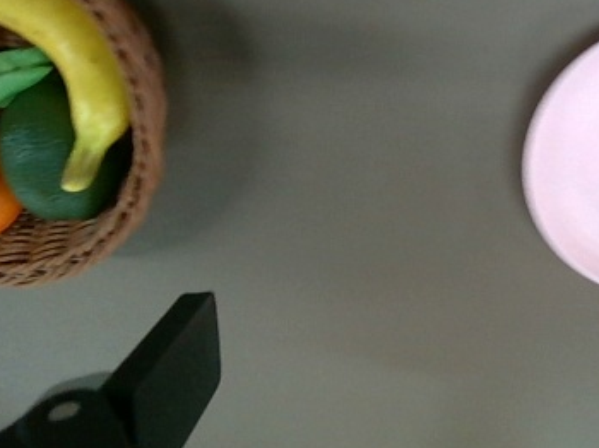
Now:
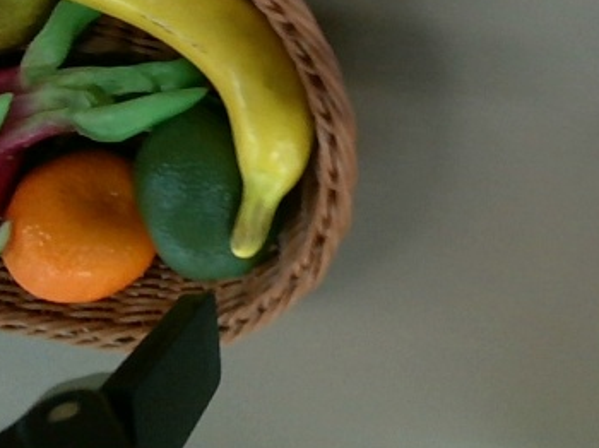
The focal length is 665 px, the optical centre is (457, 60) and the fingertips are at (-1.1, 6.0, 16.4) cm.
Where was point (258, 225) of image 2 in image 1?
[84, 166]
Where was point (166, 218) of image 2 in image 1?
[18, 166]
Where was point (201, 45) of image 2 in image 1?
[39, 32]
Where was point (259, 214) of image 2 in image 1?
[85, 158]
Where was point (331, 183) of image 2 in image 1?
[141, 134]
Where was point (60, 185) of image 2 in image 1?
out of view
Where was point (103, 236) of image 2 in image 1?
out of view
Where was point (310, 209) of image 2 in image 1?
[136, 160]
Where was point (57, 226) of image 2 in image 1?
out of view
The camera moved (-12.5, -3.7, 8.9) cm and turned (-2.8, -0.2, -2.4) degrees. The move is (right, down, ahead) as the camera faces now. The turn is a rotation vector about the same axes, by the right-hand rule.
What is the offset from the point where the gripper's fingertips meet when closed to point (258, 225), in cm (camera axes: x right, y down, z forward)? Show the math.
In image 1: (84, 166)
Lens distortion: small
With the camera's turn undone = (84, 166) rotated by (2.8, 0.2, 2.4) degrees = (86, 117)
Disparity in x = 86 - 258 = -172 px
Pixels from centre = 86 - 457 = -371 px
Depth = (focal length × move right - pixels from centre × move ahead) / disparity = (665 × (-12.5) - (-371) × 8.9) / (-172) = (-8312.5 - (-3301.9)) / (-172) = -5010.6 / (-172) = 29.1 cm
Right of the camera = (x - centre x) × depth / focal length = (258 - 457) × 29.1 / 665 = -8.7 cm
Down from the camera = (y - centre y) × depth / focal length = (225 - 60) × 29.1 / 665 = 7.2 cm
From the fingertips = (right, down, depth) - fingertips = (-8.7, 7.2, 29.1) - (-1.1, 6.0, 16.4) = (-7.6, 1.2, 12.7) cm
Between the fingers? no
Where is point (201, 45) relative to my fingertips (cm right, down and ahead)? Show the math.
In image 1: (39, 32)
Lens distortion: small
With the camera's turn undone = (39, 32) rotated by (2.8, 0.2, 2.4) degrees = (43, -18)
Disparity in x = 43 - 201 = -158 px
Pixels from centre = 43 - 457 = -414 px
Depth = (focal length × move right - pixels from centre × move ahead) / disparity = (665 × (-12.5) - (-414) × 8.9) / (-158) = (-8312.5 - (-3684.6)) / (-158) = -4627.9 / (-158) = 29.3 cm
Right of the camera = (x - centre x) × depth / focal length = (201 - 457) × 29.3 / 665 = -11.3 cm
Down from the camera = (y - centre y) × depth / focal length = (45 - 60) × 29.3 / 665 = -0.7 cm
From the fingertips = (right, down, depth) - fingertips = (-11.3, -0.7, 29.3) - (-1.1, 6.0, 16.4) = (-10.2, -6.7, 12.9) cm
Between the fingers? no
